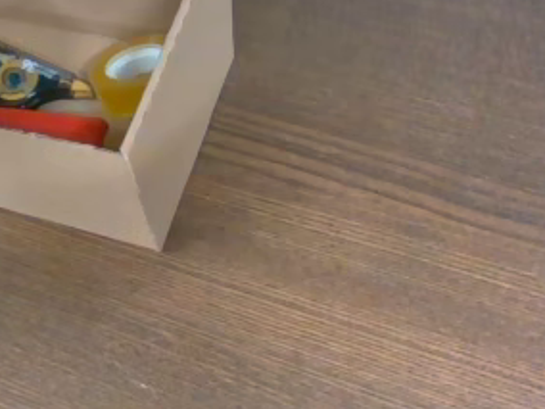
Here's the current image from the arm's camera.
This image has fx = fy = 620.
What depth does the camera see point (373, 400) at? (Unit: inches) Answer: 11.9 inches.
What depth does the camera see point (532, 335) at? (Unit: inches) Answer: 12.6 inches.
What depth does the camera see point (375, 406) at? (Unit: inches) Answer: 11.9 inches.
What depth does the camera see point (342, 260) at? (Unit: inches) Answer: 13.1 inches.
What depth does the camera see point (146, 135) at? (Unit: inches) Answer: 10.2 inches.
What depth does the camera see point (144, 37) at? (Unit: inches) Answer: 14.6 inches.
